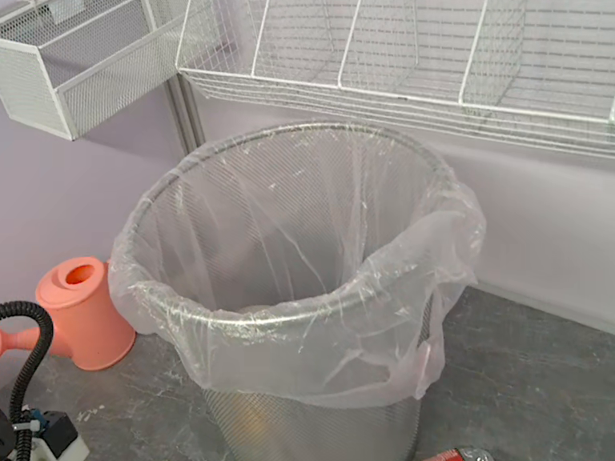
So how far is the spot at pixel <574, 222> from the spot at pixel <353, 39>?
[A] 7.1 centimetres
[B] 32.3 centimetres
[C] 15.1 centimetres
[B]
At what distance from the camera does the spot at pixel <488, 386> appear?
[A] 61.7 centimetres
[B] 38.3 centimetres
[A]
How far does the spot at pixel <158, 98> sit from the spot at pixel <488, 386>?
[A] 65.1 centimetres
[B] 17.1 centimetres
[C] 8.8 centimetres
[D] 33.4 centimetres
[A]
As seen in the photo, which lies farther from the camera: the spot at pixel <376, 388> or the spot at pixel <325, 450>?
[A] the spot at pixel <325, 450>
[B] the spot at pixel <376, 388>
[A]
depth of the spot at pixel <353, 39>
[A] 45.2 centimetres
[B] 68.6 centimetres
[B]
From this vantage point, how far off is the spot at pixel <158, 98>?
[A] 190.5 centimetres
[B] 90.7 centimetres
[B]
